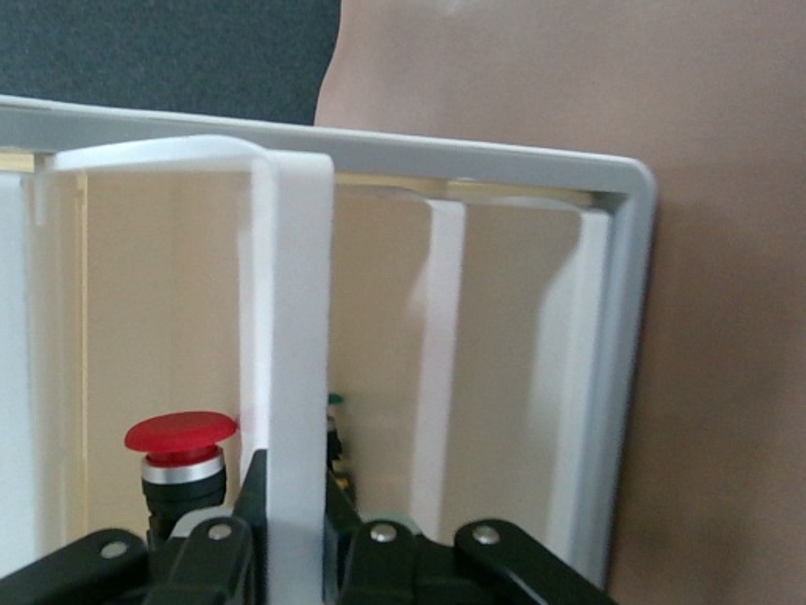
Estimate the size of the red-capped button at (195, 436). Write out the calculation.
Actual size ≈ 3.8 cm
Endpoints: (127, 447), (236, 431)
Apparent size = √((236 - 127)² + (447 - 431)²) = 110 px
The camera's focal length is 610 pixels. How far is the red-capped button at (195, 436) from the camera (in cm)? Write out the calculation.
Depth = focal length × actual size / apparent size = 610 × 3.8 / 110 = 21.1 cm
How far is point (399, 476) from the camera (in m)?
0.224
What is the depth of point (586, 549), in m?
0.244
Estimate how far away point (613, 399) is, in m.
0.235
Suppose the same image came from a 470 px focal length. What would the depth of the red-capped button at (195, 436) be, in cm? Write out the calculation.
Depth = focal length × actual size / apparent size = 470 × 3.8 / 110 = 16.2 cm
